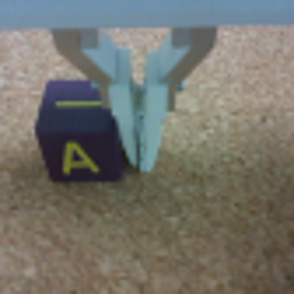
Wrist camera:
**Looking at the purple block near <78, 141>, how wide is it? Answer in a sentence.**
The physical width of the purple block near <78, 141> comes out to 3.2 centimeters.

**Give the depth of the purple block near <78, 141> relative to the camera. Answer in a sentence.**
From the lens, the purple block near <78, 141> is about 15.3 centimeters away.

